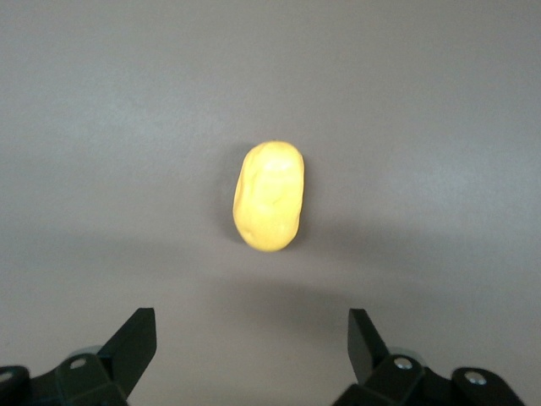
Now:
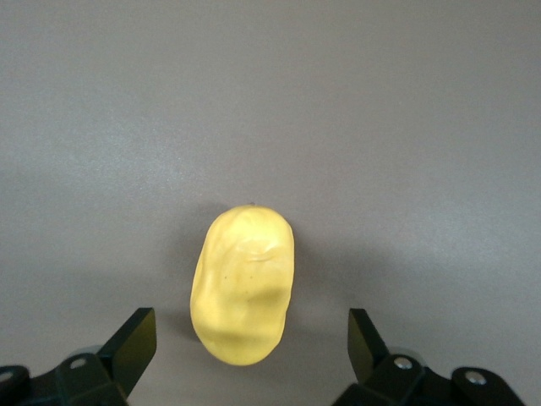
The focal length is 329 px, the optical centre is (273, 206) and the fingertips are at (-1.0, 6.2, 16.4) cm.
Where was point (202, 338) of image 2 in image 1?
[242, 232]
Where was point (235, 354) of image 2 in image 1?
[265, 241]
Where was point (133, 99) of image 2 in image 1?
[185, 69]
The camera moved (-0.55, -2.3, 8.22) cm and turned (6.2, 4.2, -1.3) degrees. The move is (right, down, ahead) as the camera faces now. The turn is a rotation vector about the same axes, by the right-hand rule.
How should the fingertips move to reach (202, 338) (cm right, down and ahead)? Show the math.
Match in image 1: (242, 232)
Lens distortion: small
Without the rotation = (242, 232) rotated by (-6.2, -4.2, 1.3) degrees = (216, 268)
Disparity in y = 268 - 338 = -70 px
Pixels from centre = 268 - 206 = 62 px
Depth = (focal length * move down - pixels from centre * move ahead) / disparity = (329 * (-2.3) - 62 * 8.22) / (-70) = (-756.7 - 509.64) / (-70) = -1266.34 / (-70) = 18.1 cm
Right of the camera = (x - centre x) * depth / focal length = (202 - 273) * 18.1 / 329 = -3.9 cm
Down from the camera = (y - centre y) * depth / focal length = (338 - 206) * 18.1 / 329 = 7.3 cm
Offset = (right, down, depth) - fingertips = (-3.9, 7.3, 18.1) - (-1.0, 6.2, 16.4) = (-2.9, 1.1, 1.7) cm
Would closing now pinch that exact spot? no
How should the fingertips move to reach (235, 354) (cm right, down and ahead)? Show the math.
Match in image 1: (265, 241)
Lens distortion: small
Without the rotation = (265, 241) rotated by (-6.2, -4.2, 1.3) degrees = (239, 277)
Disparity in y = 277 - 354 = -77 px
Pixels from centre = 277 - 206 = 71 px
Depth = (focal length * move down - pixels from centre * move ahead) / disparity = (329 * (-2.3) - 71 * 8.22) / (-77) = (-756.7 - 583.62) / (-77) = -1340.32 / (-77) = 17.4 cm
Right of the camera = (x - centre x) * depth / focal length = (235 - 273) * 17.4 / 329 = -2.0 cm
Down from the camera = (y - centre y) * depth / focal length = (354 - 206) * 17.4 / 329 = 7.8 cm
Offset = (right, down, depth) - fingertips = (-2.0, 7.8, 17.4) - (-1.0, 6.2, 16.4) = (-1.0, 1.6, 1.0) cm
Would closing now pinch that exact spot? maybe
